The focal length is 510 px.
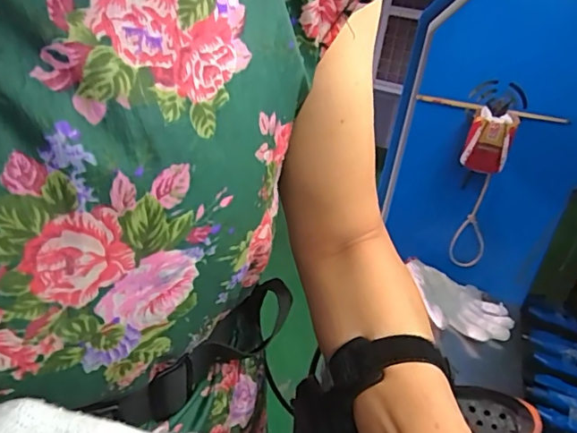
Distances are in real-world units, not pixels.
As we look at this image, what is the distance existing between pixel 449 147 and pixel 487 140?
10.1 centimetres

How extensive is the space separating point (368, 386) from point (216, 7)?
0.710ft

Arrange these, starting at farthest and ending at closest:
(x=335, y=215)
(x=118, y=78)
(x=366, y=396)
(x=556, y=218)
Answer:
(x=556, y=218) → (x=335, y=215) → (x=366, y=396) → (x=118, y=78)

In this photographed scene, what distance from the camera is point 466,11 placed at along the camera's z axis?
0.821 metres

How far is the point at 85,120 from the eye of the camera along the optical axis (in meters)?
0.169

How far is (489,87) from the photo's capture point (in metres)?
0.833

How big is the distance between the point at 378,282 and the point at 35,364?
0.215 metres

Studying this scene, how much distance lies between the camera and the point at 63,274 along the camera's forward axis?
183 millimetres

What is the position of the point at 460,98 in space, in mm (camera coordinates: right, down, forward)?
(284, -195, 856)

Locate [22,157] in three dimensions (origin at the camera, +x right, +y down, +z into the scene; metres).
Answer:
(-0.088, -0.019, 0.164)

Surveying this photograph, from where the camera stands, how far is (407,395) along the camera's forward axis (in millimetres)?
275

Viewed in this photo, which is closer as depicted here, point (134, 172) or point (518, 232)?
point (134, 172)

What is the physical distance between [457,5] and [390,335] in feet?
2.269

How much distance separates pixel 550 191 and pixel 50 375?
0.846m

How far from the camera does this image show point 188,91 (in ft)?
0.610

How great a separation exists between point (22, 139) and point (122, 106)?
3.4 cm

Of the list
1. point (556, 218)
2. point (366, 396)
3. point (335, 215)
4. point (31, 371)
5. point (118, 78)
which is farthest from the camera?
point (556, 218)

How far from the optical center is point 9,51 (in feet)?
0.510

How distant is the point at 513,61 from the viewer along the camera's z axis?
0.806 meters

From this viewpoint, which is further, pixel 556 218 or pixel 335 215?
pixel 556 218

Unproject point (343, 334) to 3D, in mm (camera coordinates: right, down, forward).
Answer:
(36, 76, 331)

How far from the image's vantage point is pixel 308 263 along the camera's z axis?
15.04 inches

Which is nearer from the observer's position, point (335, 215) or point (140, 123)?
point (140, 123)
